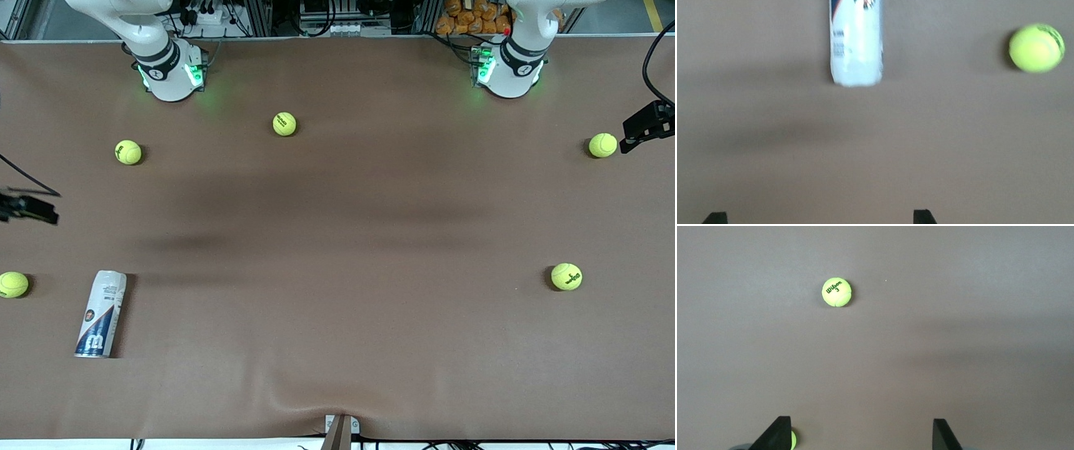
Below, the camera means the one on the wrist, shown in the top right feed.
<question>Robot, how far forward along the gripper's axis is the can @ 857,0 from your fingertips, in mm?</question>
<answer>250 millimeters</answer>
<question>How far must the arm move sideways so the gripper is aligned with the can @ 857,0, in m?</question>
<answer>0.032 meters right</answer>
